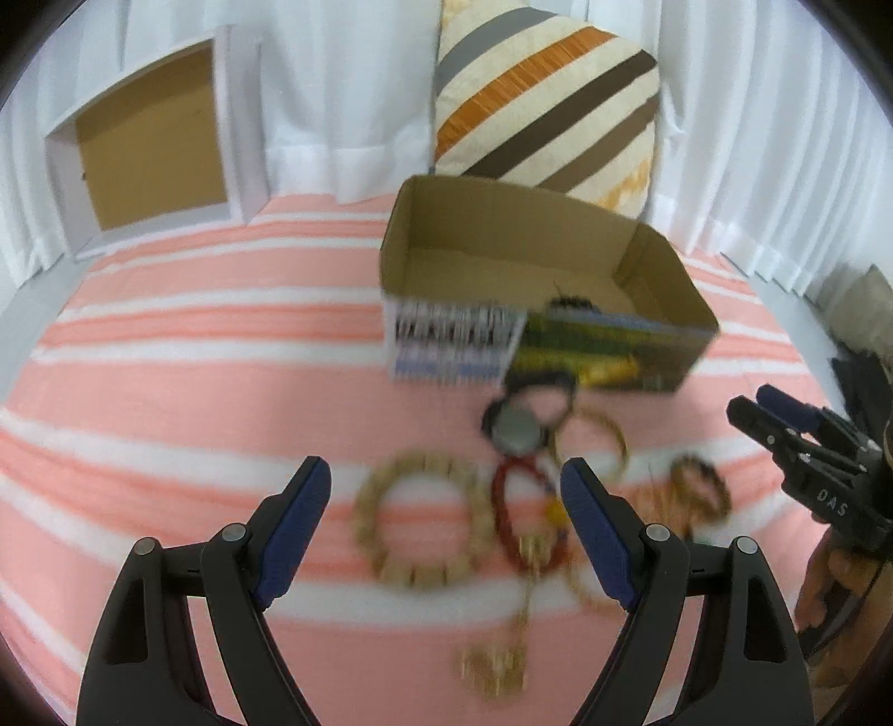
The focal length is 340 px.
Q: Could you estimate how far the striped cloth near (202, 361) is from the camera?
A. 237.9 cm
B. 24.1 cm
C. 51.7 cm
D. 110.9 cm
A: B
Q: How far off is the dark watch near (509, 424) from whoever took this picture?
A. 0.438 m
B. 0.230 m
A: B
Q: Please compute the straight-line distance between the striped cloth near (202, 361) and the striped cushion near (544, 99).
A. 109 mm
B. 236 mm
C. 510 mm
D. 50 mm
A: C
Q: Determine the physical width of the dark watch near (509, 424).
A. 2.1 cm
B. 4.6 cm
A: B
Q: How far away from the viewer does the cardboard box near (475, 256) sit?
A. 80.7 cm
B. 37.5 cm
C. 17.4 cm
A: B
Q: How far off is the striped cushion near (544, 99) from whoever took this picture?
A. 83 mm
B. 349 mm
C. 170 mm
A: B
